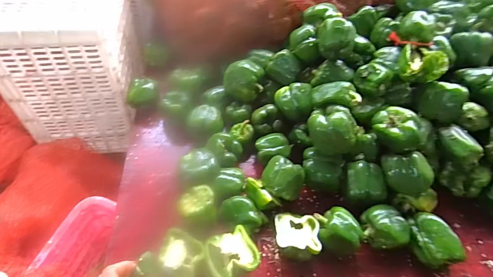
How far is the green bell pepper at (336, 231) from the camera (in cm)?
54.9
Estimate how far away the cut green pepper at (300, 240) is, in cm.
55.1
